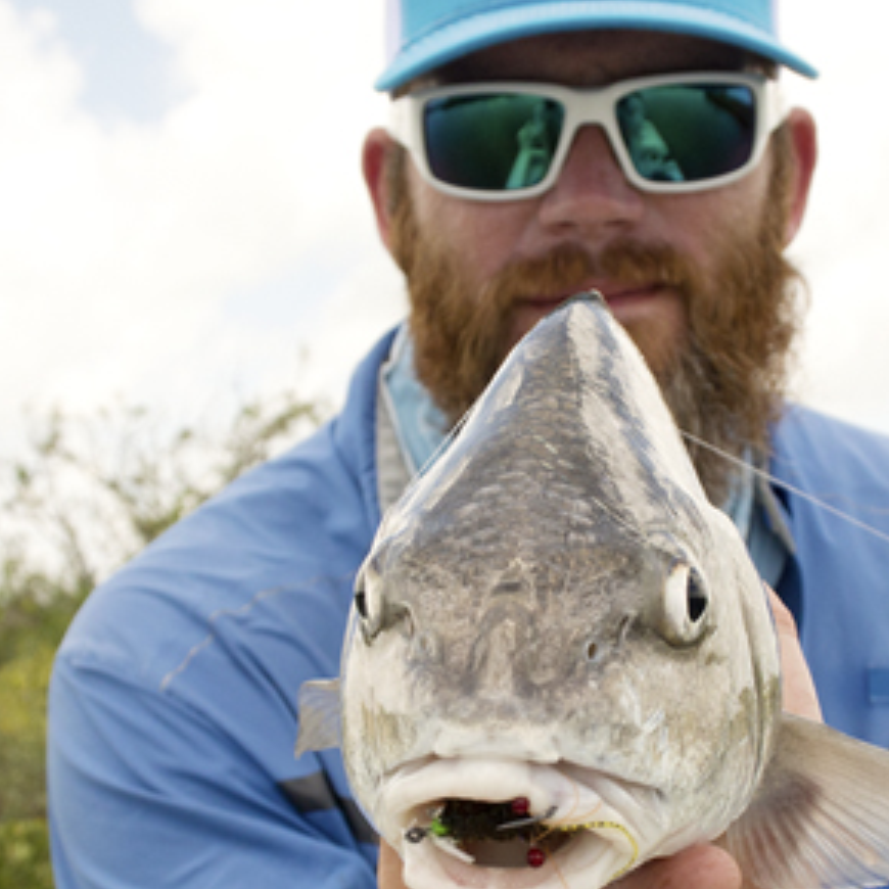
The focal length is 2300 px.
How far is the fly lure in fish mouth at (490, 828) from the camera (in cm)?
41.3
